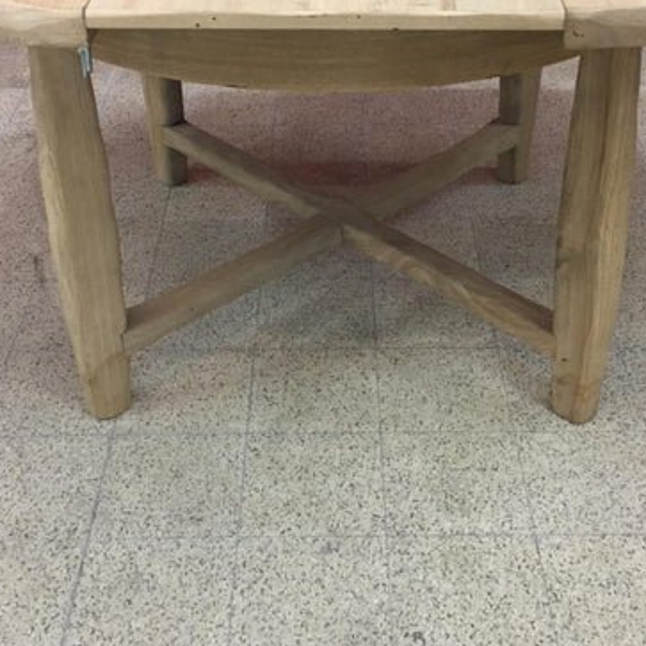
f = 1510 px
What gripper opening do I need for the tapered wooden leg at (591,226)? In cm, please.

Maybe 10 cm.

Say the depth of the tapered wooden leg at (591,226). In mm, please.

The camera is 2256 mm from the tapered wooden leg at (591,226).

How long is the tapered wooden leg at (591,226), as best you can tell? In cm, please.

About 56 cm, I think.

